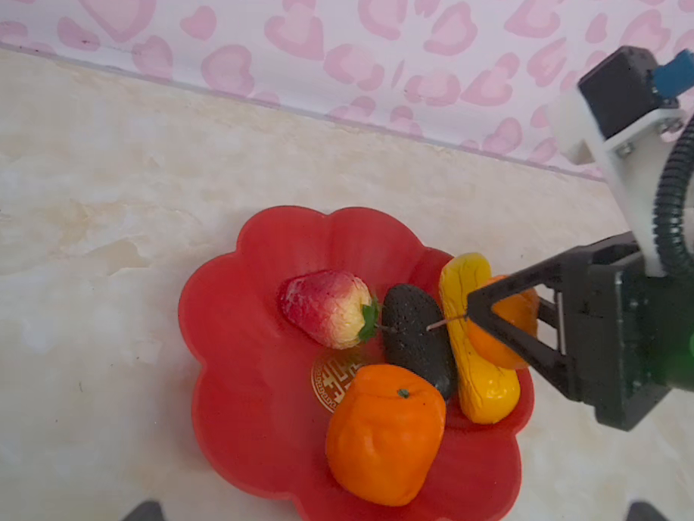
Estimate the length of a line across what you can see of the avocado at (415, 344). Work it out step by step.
Physical size ≈ 5.1 cm
Edge pixels: (384, 353), (448, 335)
Size in pixels = sqrt((448 - 384)^2 + (353 - 335)^2) = 66 px
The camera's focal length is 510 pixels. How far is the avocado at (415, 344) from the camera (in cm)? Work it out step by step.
Depth = focal length * physical size / size in pixels = 510 * 5.1 / 66 = 39.4 cm
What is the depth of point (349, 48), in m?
0.582
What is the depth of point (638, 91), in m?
0.209
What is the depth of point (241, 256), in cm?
35.9
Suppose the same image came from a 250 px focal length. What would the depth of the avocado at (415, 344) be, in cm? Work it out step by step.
Depth = focal length * physical size / size in pixels = 250 * 5.1 / 66 = 19.3 cm
